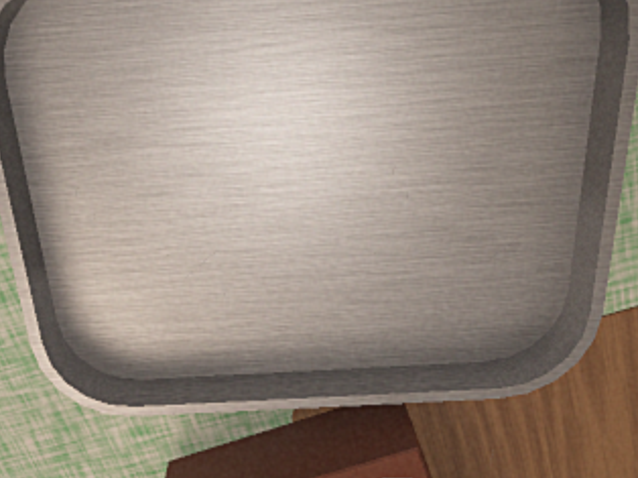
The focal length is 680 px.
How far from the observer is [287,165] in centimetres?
22.1

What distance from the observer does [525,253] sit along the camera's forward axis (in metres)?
0.24

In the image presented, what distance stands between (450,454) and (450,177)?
4.44 inches

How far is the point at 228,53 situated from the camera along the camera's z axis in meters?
0.21

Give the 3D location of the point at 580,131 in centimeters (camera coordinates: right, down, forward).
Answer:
(8.0, -3.3, 22.4)

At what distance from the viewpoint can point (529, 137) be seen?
22.4 centimetres

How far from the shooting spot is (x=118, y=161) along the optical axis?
0.709ft

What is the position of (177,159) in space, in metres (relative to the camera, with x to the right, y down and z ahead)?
(-0.045, -0.025, 0.217)

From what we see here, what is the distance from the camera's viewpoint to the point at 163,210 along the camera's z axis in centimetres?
22.3

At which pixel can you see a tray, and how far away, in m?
[313, 165], 0.222 m

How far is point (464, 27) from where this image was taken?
0.690 feet

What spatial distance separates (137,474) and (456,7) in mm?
206

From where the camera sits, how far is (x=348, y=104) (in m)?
0.22
